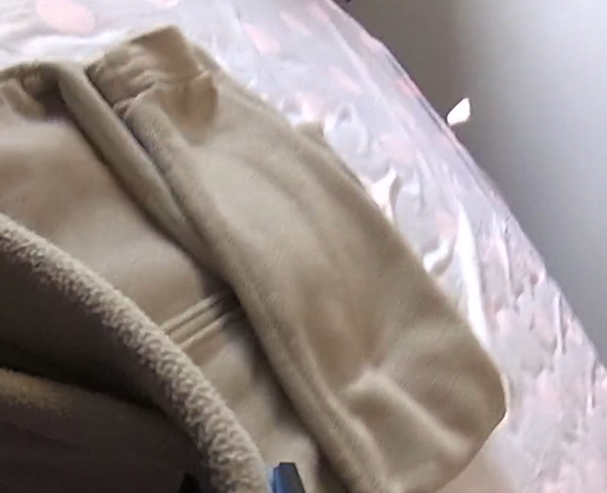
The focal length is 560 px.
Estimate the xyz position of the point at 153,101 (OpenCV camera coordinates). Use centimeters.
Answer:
(-12.6, -12.9, 47.3)

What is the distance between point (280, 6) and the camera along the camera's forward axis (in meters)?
0.987

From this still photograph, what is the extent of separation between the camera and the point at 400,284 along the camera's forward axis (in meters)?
0.505

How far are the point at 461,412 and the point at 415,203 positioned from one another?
393 millimetres

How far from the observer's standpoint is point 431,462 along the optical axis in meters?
0.422

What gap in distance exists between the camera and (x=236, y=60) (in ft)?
2.350

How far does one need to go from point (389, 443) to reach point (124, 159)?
0.978 feet

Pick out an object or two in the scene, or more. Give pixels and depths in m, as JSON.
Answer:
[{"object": "bed", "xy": [522, 286], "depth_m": 0.946}]

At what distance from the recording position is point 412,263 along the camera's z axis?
19.96 inches

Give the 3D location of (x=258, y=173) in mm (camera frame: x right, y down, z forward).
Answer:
(-38, -63, 486)

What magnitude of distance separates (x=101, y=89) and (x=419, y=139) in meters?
0.666

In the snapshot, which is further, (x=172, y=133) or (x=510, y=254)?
(x=510, y=254)

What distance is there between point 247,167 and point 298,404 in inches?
8.17

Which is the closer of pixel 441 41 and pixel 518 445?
pixel 518 445

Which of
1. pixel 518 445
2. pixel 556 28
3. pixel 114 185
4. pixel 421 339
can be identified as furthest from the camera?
pixel 556 28

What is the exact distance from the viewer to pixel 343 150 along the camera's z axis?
74.8cm

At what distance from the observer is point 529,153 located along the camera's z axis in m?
1.841

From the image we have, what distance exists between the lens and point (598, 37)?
1.638m
